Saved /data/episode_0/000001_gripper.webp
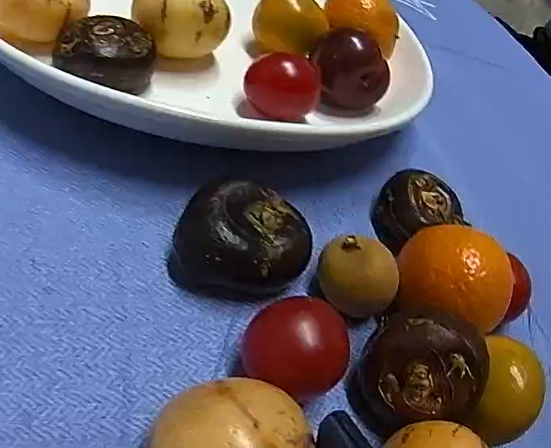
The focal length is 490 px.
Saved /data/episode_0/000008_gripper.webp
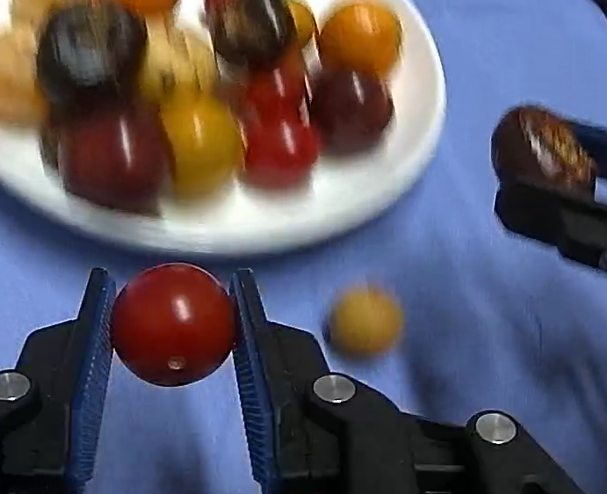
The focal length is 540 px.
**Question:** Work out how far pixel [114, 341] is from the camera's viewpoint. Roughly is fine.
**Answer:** 108 mm

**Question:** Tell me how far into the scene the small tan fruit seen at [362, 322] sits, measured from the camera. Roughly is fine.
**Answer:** 201 mm

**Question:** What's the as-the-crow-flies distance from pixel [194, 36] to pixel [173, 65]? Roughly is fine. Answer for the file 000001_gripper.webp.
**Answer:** 24 mm

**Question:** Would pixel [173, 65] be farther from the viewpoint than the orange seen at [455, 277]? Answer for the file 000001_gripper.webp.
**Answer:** yep

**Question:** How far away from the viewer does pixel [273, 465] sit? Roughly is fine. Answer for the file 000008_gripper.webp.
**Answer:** 76 mm

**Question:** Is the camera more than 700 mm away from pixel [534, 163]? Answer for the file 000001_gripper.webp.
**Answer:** nope

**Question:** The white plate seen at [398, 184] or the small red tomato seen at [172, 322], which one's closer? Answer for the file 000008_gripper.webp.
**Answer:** the small red tomato

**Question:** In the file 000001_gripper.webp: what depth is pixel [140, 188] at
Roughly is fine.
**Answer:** 177 mm

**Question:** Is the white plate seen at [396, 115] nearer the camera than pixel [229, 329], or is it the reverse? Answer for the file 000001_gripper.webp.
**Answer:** pixel [229, 329]

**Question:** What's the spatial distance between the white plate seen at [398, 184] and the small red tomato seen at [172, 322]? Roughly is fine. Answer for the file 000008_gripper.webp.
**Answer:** 136 mm

